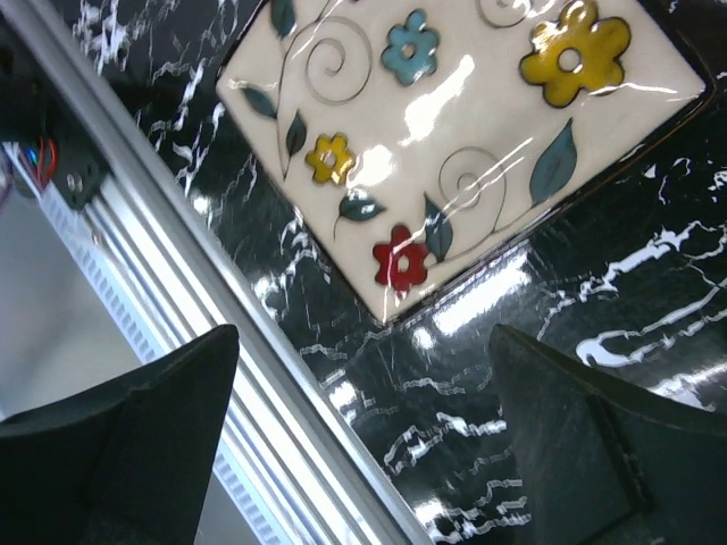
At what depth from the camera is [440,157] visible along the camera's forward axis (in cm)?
25.5

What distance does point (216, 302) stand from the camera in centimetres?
37.8

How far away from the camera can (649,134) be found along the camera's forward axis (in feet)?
0.67

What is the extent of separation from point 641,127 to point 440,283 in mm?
126

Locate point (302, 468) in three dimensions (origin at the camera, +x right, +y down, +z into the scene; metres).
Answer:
(-0.055, 0.161, 0.373)

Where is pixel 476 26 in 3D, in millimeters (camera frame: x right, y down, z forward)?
(57, -132, 232)

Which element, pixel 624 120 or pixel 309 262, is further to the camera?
pixel 309 262

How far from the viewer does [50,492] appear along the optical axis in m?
0.06

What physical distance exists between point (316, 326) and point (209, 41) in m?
0.22

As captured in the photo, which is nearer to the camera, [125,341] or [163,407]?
[163,407]

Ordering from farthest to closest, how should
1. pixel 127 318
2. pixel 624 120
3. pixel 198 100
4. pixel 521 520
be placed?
pixel 127 318 → pixel 198 100 → pixel 521 520 → pixel 624 120

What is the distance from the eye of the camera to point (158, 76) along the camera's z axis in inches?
13.93

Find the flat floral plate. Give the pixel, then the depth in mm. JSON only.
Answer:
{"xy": [453, 125], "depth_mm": 248}

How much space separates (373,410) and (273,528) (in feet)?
0.58

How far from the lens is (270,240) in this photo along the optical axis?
33.7 centimetres

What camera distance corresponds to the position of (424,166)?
260 mm

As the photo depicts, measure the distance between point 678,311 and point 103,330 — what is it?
0.49m

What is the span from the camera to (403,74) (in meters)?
0.25
